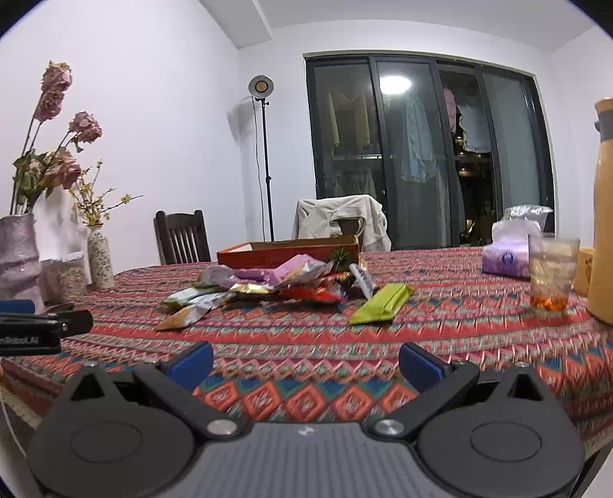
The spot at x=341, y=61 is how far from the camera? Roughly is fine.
Seen from the camera, the spot at x=341, y=61 lies at a depth of 198 centimetres.
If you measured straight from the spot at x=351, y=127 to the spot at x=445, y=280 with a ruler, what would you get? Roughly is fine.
The estimated distance from the spot at x=445, y=280 to the spot at x=351, y=127 is 212 centimetres.
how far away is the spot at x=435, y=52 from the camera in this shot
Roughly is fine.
Looking through the camera, the spot at x=435, y=52 is about 175 centimetres away.
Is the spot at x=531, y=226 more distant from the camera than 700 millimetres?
no
